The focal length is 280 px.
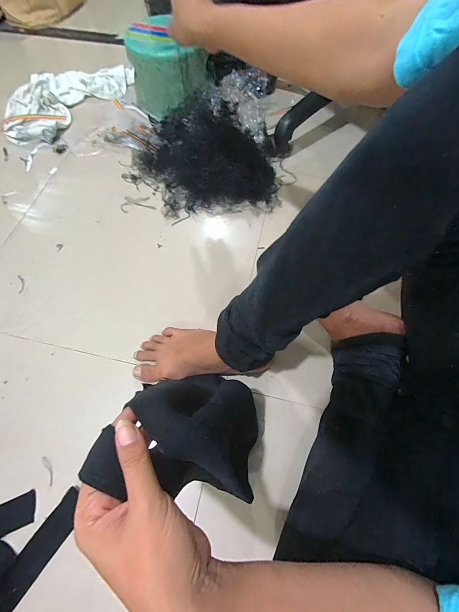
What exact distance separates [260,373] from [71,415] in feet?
1.16

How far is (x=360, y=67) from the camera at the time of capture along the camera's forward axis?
1.010ft

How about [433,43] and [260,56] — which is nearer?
[433,43]

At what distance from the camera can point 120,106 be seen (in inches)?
33.71

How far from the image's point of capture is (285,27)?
328 millimetres

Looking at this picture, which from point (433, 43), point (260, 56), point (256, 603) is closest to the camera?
point (433, 43)

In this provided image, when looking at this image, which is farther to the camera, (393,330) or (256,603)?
(393,330)

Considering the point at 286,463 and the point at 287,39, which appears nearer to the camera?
the point at 287,39

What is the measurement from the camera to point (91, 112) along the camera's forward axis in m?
0.85

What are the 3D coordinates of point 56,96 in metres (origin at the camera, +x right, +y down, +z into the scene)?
(-0.523, -0.637, 0.840)

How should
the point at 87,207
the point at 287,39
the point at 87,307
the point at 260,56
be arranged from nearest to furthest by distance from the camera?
the point at 287,39 → the point at 260,56 → the point at 87,307 → the point at 87,207

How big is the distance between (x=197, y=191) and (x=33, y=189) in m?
0.43

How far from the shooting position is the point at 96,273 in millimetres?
648

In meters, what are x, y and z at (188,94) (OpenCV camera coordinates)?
(-0.112, -0.585, 0.762)

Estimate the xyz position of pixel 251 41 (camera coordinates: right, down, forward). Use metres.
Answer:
(0.029, -0.344, 0.358)

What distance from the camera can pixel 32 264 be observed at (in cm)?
63.9

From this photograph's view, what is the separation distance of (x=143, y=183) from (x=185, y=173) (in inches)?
4.67

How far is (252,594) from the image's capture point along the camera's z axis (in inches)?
8.60

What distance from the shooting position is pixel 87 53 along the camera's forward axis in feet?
3.53

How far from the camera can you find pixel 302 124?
0.72 m

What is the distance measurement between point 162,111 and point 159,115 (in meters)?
0.02

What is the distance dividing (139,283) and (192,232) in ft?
0.58

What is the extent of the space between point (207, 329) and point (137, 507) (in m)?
0.37
